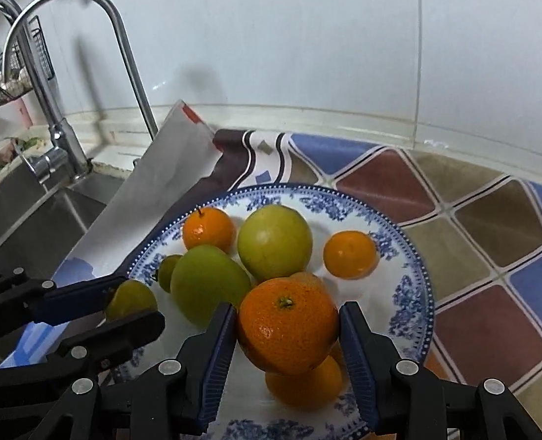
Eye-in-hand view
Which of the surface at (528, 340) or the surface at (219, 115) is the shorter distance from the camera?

the surface at (528, 340)

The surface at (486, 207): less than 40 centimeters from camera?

yes

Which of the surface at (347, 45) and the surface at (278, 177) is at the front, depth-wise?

the surface at (347, 45)

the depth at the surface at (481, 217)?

20.6 centimeters

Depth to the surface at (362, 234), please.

19.2 centimeters

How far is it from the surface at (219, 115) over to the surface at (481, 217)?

29.3 centimeters

